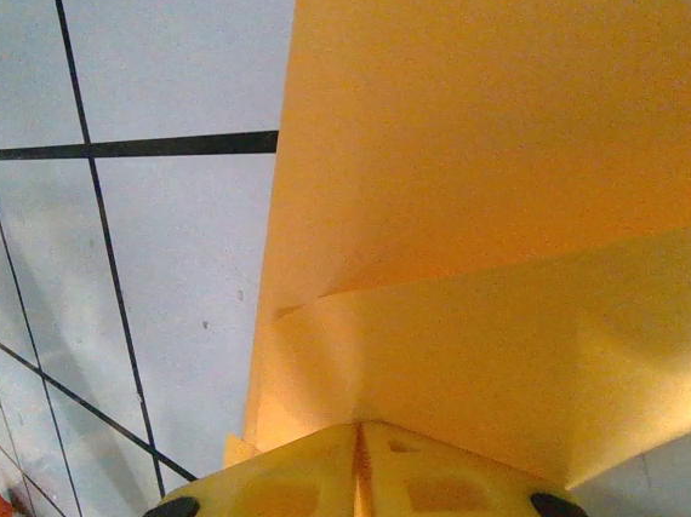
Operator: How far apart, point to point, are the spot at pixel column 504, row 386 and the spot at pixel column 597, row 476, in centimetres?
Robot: 1.7 cm
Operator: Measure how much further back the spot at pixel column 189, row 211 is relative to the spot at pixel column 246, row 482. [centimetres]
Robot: 4.3 cm
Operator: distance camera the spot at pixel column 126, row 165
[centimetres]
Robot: 12.4 cm
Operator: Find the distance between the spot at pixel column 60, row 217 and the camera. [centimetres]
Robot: 16.0 cm
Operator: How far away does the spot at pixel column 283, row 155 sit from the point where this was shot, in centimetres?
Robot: 8.6 cm
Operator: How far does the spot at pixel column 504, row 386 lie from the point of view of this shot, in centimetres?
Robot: 6.8 cm
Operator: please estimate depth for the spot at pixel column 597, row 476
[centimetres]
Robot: 6.4 cm
